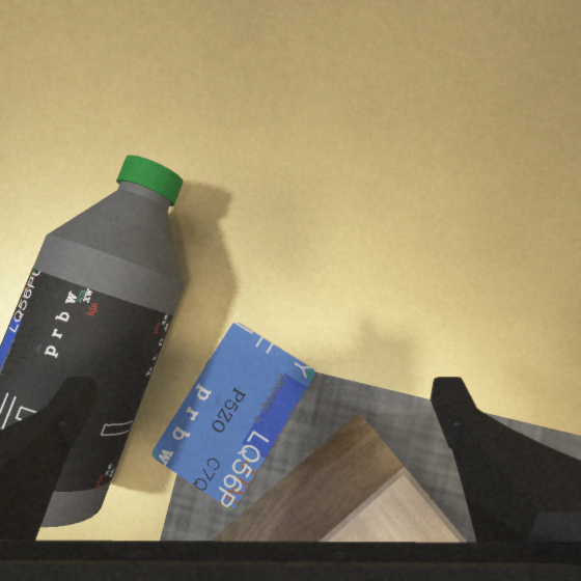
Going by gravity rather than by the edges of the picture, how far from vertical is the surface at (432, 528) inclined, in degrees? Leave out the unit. 90
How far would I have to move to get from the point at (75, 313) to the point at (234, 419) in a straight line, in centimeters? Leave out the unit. 10
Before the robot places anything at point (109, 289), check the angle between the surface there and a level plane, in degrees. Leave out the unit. 28
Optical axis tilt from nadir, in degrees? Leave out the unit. 8
